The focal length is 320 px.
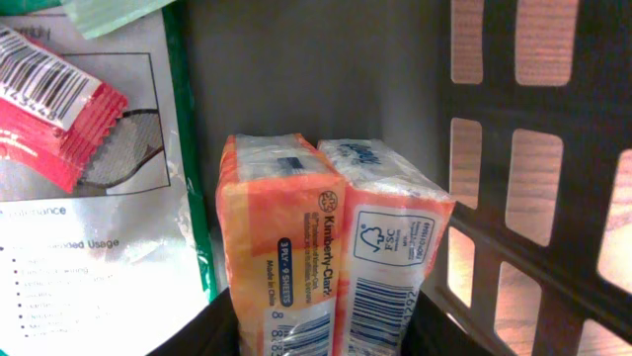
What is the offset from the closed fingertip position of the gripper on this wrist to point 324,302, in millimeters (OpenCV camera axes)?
(2, -7, -26)

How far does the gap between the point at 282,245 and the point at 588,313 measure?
6.4 cm

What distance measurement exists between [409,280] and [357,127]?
0.188 feet

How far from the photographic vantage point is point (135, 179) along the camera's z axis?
0.321ft

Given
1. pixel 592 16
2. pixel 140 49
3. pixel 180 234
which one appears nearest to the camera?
pixel 592 16

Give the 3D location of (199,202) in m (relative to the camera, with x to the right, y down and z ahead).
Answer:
(-0.040, 0.008, 0.107)

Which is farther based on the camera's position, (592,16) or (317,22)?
(317,22)

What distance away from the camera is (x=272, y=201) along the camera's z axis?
0.061 m

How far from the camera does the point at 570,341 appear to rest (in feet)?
0.232

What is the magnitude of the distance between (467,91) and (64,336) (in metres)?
0.155

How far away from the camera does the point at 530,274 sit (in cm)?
7.9

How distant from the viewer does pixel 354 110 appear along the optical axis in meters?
0.107

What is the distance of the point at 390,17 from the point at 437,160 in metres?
0.049

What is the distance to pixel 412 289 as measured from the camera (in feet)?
0.222

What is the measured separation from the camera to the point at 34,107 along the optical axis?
7.9 centimetres

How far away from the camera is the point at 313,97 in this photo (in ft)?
0.341

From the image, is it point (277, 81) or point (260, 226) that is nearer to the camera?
point (260, 226)

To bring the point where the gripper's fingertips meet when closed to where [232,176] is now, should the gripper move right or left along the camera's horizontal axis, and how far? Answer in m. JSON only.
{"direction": "left", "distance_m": 0.017}

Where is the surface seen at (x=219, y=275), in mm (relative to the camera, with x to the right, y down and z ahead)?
(-36, 35, 118)

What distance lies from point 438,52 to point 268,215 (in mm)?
77

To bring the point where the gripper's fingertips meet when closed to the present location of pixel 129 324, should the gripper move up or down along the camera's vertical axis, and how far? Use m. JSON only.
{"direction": "down", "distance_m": 0.018}

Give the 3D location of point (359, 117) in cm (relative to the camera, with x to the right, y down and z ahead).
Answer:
(1.4, -2.1, 10.8)

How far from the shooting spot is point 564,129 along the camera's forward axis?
0.065m

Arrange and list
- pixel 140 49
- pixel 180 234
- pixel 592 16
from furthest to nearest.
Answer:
1. pixel 180 234
2. pixel 140 49
3. pixel 592 16

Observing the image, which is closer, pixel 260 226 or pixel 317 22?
pixel 260 226

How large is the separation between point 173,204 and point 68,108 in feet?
0.126

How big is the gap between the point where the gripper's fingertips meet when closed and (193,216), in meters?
0.048
